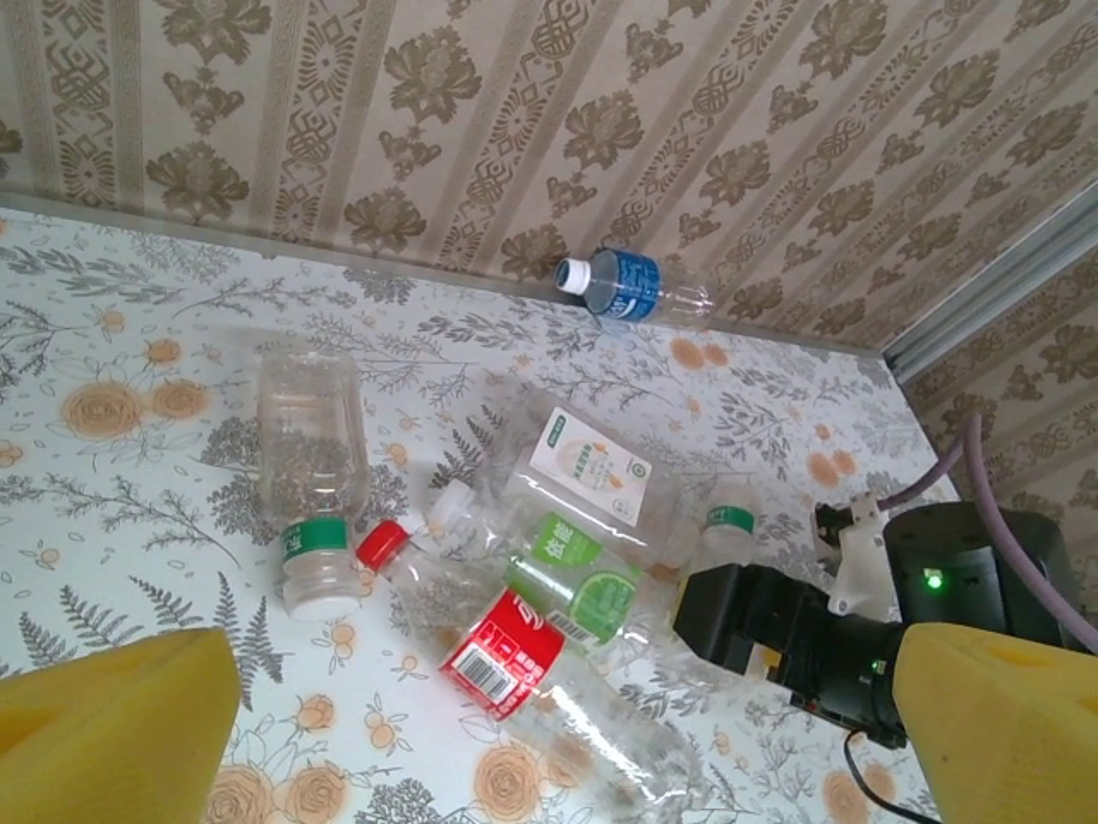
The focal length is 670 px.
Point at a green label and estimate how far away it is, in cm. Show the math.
Position in the image: (326, 533)
Endpoints: (282, 542), (346, 532)
Size in pixels = √((346 - 282)² + (542 - 532)²) = 65 px
True size ≈ 3.4 cm
Depth = focal length × true size / size in pixels = 670 × 3.4 / 65 = 35.0 cm
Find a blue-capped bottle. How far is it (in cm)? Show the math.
Position in the image: (635, 287)
Endpoints: (629, 319), (640, 255)
Size in pixels = √((640 - 629)² + (319 - 255)²) = 65 px
True size ≈ 6.0 cm
Depth = focal length × true size / size in pixels = 670 × 6.0 / 65 = 61.8 cm
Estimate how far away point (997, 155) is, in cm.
64.1
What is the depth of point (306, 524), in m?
0.369
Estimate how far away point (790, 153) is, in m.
0.590
